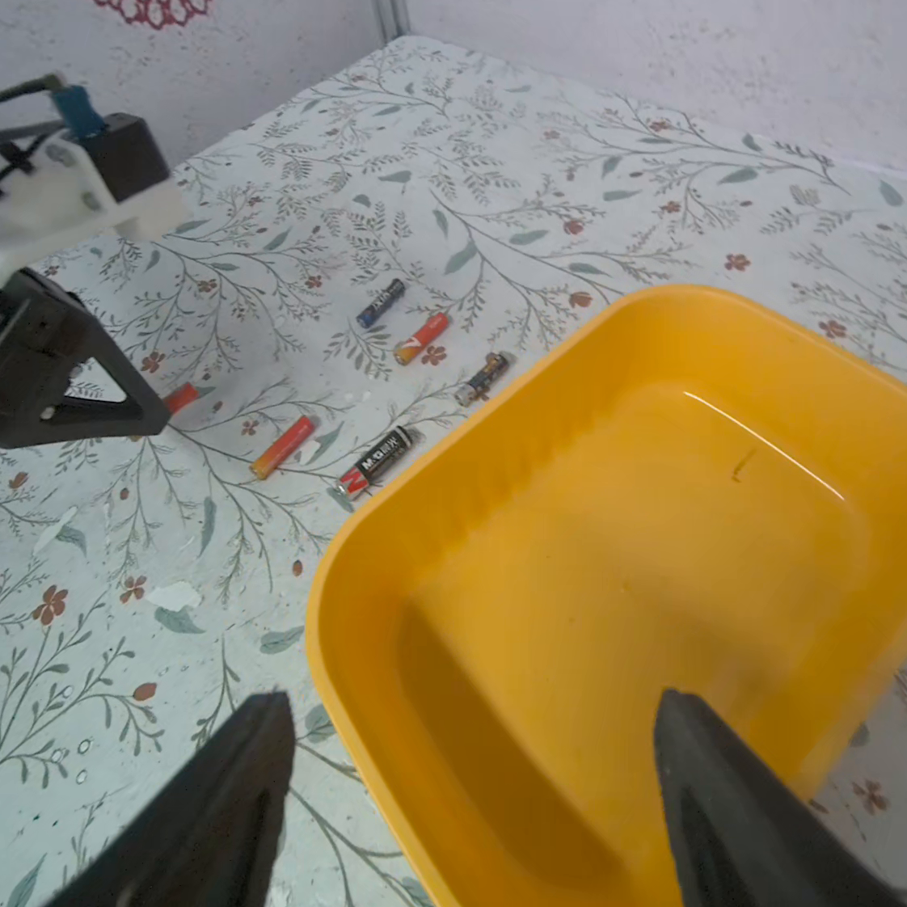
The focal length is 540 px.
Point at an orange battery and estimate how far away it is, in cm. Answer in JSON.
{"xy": [287, 444], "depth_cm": 32.8}
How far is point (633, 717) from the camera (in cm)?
23.0
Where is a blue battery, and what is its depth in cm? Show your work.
Location: (390, 296)
Edges: (361, 324), (402, 282)
Span in the image = √((402 − 361)² + (324 − 282)²) = 59 px
Real span ≈ 4.3 cm
Depth = focal length × real span / span in the image = 540 × 4.3 / 59 = 39.4 cm
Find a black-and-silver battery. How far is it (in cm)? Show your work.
Location: (497, 360)
Edges: (459, 402), (504, 354)
Span in the image = √((504 − 459)² + (402 − 354)²) = 66 px
Real span ≈ 4.2 cm
Depth = focal length × real span / span in the image = 540 × 4.2 / 66 = 34.4 cm
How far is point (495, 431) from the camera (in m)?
0.262
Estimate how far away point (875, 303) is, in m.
0.338
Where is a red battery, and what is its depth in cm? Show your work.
Location: (411, 346)
Edges: (397, 360), (446, 314)
Span in the image = √((446 − 397)² + (360 − 314)²) = 67 px
Real span ≈ 4.6 cm
Depth = focal length × real span / span in the image = 540 × 4.6 / 67 = 37.1 cm
